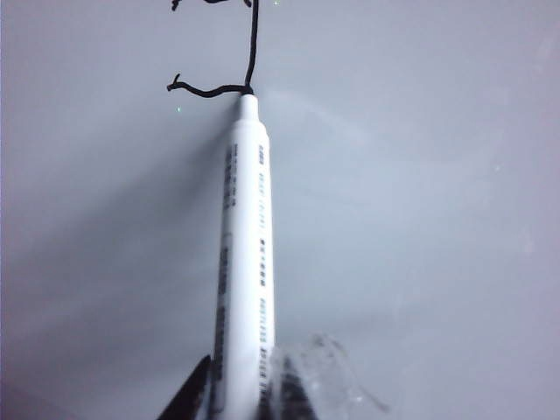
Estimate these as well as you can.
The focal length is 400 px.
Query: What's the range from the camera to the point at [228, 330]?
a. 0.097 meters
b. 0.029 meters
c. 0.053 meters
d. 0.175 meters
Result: a
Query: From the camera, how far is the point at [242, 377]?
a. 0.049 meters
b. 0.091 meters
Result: b
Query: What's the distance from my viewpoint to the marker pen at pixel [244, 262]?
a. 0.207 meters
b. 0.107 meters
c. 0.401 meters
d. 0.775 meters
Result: b
